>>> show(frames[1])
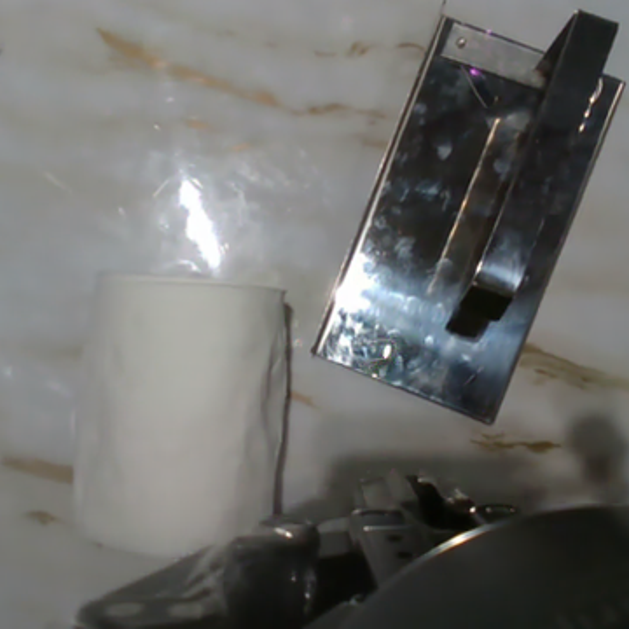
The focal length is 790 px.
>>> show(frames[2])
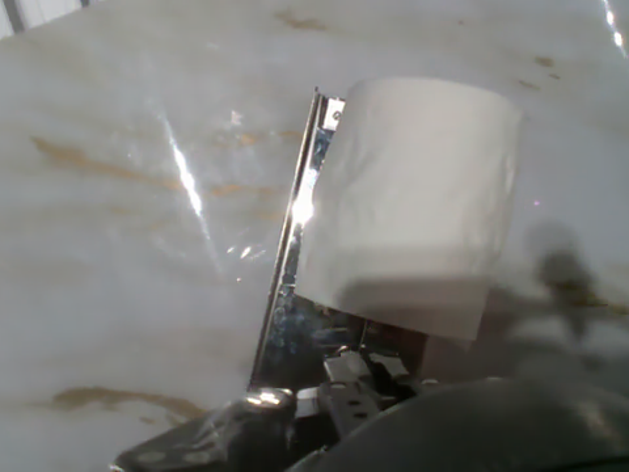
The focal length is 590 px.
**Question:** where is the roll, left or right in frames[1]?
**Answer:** left

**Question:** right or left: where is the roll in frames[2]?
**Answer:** right

